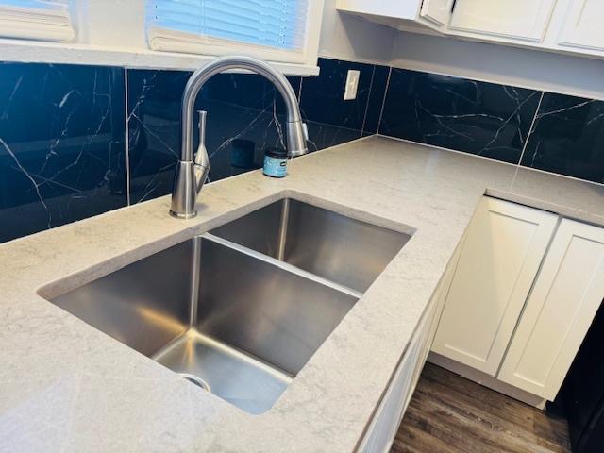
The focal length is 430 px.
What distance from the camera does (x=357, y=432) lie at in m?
0.49

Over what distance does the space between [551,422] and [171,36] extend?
78.7 inches

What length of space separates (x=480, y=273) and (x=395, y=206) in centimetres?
67

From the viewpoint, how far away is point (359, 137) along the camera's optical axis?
219 centimetres

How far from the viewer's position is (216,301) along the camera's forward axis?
102 cm

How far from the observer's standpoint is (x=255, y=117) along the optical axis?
4.33 ft

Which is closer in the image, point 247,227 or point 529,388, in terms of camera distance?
point 247,227

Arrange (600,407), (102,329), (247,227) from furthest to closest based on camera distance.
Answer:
(600,407), (247,227), (102,329)

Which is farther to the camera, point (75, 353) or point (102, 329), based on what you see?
point (102, 329)

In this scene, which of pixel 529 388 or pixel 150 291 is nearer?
pixel 150 291

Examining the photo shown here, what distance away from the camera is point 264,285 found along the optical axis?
0.95m

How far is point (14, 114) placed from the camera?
724 mm

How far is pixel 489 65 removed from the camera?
6.81ft

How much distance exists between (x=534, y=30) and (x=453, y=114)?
53cm

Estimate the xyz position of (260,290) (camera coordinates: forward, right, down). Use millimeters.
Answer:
(959, -92, 142)

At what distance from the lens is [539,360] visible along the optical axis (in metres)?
1.72

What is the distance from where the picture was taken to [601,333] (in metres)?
1.60

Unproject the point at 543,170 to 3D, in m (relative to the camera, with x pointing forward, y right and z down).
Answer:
(2.06, 1.16, -0.27)

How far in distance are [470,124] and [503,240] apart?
2.55 ft

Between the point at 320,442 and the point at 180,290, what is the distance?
0.61 meters

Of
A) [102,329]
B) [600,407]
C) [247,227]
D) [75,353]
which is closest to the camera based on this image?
[75,353]

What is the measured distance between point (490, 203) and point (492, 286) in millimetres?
341

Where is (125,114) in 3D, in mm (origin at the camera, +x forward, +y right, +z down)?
(919, -376, -239)
